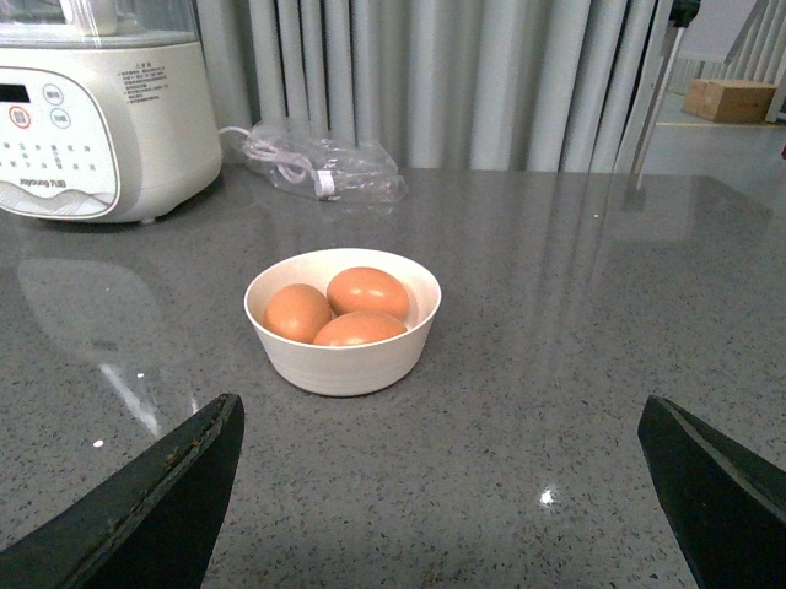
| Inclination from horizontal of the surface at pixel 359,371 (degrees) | 74° |
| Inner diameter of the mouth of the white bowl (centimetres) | 10.8 centimeters |
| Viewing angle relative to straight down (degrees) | 60° |
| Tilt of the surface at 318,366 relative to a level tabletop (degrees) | 74° |
